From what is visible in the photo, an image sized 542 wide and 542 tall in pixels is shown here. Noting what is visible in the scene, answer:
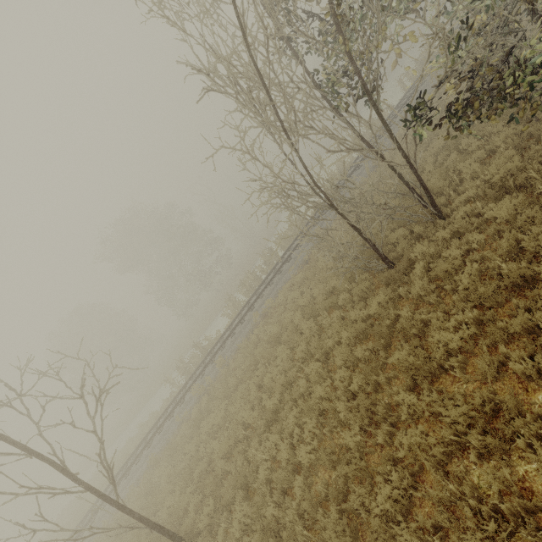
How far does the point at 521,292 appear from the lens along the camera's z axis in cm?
496

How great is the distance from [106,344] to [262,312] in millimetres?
33890

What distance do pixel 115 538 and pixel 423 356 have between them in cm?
1638

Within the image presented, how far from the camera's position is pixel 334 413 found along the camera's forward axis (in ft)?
22.2

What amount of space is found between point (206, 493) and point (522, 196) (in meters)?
11.6

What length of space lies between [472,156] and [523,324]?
250 inches

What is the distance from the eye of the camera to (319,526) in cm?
459

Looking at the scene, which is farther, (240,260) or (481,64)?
(240,260)

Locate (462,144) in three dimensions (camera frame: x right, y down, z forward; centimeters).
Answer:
(652, -430, 921)

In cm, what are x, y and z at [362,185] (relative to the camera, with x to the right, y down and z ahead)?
(550, -514, 1636)

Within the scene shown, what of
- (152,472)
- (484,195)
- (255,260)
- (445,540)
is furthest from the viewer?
(255,260)

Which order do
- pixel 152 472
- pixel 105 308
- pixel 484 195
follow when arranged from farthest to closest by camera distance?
pixel 105 308
pixel 152 472
pixel 484 195

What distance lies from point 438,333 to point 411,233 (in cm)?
482

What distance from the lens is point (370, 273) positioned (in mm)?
9672

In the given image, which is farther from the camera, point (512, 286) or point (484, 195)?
point (484, 195)

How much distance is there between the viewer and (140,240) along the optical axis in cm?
3356

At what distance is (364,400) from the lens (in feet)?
18.2

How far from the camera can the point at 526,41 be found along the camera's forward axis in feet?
15.4
